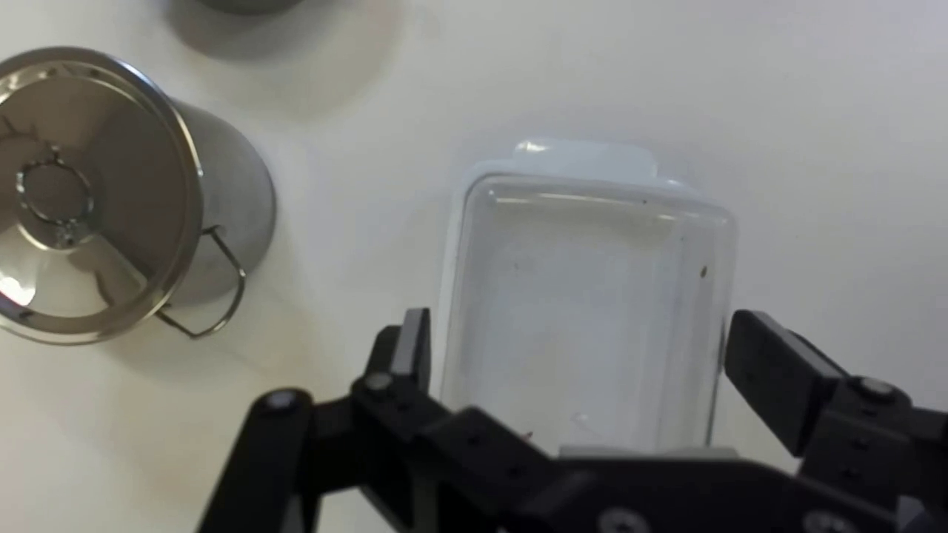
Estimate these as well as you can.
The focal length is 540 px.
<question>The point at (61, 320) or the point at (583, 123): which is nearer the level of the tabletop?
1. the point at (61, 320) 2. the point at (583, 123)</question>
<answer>2. the point at (583, 123)</answer>
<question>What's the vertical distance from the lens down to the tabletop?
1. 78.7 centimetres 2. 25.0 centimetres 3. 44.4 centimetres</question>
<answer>2. 25.0 centimetres</answer>
